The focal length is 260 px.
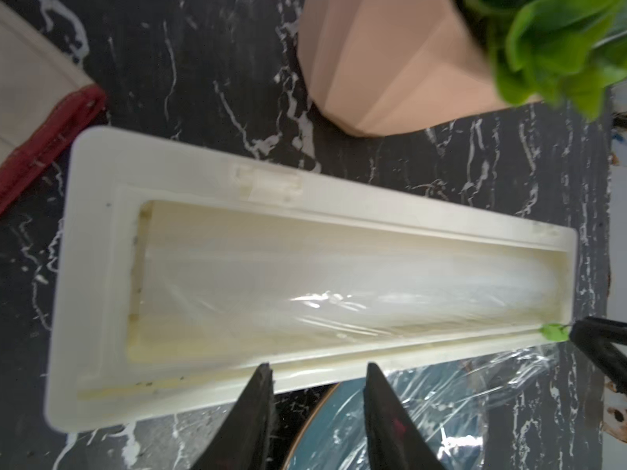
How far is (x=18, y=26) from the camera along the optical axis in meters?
0.121

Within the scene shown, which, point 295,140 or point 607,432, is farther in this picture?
point 607,432

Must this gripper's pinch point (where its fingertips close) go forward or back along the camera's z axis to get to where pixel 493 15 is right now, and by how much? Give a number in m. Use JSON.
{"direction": "back", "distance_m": 0.017}

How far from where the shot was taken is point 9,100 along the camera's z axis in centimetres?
12.2

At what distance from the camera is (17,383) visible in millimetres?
135

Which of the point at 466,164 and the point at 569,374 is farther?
the point at 569,374

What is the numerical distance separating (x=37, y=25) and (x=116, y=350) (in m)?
0.157

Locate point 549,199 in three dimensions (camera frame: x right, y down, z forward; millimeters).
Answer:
(317, -45, 343)

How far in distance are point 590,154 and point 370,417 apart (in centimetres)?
54.0

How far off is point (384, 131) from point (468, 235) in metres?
0.082

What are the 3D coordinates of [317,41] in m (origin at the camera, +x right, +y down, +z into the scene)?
(0.002, -0.103, 0.147)

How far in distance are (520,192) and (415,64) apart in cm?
29.5

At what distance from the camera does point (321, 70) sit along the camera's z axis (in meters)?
0.157

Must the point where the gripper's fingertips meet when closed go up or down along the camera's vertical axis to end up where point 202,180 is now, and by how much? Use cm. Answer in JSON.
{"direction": "up", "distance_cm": 6.7}

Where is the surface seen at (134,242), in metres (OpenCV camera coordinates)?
(-0.060, 0.002, 0.090)

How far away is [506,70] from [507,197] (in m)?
0.275

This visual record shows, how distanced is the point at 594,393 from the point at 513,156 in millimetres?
429

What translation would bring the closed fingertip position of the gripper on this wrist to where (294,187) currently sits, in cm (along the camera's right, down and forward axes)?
(-1.1, -6.7, 1.4)

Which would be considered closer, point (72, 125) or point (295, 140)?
point (72, 125)

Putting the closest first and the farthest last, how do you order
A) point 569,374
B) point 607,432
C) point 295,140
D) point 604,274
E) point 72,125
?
point 72,125, point 295,140, point 569,374, point 604,274, point 607,432

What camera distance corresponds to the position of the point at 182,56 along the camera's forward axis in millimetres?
158

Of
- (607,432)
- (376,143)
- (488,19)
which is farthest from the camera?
(607,432)

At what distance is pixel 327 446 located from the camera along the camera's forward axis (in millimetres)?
184

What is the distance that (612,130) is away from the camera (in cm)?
44.9

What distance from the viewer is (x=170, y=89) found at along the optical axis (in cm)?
15.7

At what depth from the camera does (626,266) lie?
448 millimetres

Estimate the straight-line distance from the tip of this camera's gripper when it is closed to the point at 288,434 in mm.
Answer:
139
